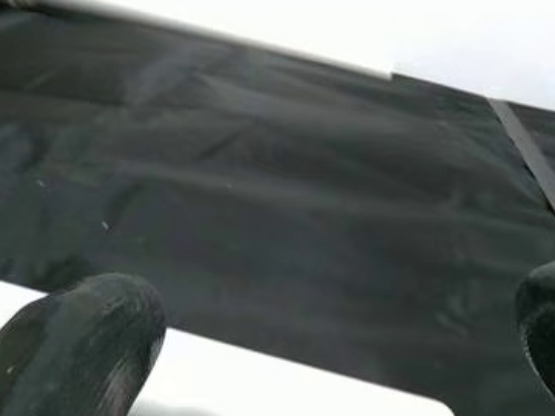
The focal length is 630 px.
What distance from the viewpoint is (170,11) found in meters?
0.631

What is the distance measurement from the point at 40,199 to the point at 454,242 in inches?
7.49

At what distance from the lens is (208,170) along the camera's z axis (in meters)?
0.316

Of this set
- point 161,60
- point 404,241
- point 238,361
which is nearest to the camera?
point 238,361

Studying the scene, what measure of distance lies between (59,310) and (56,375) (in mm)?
12

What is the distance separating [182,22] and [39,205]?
41.6 cm

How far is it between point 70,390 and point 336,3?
65.5cm

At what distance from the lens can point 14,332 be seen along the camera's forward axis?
7.2 centimetres

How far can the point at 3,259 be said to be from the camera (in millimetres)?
218

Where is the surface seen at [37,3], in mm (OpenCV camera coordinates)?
(-231, -196, 609)

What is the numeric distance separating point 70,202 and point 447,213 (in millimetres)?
193

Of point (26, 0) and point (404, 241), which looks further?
point (26, 0)

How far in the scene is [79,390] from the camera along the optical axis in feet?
0.229

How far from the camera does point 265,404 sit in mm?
163

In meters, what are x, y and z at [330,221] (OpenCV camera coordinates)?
(0.025, 0.007, 0.295)

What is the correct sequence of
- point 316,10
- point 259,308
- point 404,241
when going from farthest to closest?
point 316,10 → point 404,241 → point 259,308

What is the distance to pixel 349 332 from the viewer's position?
226mm

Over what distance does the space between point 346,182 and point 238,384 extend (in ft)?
0.622

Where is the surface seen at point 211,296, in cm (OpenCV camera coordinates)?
(-2.4, 3.3, 22.9)

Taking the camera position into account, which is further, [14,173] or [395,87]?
[395,87]

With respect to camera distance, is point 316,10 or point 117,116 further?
point 316,10

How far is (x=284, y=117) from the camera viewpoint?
422 mm

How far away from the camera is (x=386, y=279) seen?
0.262 m
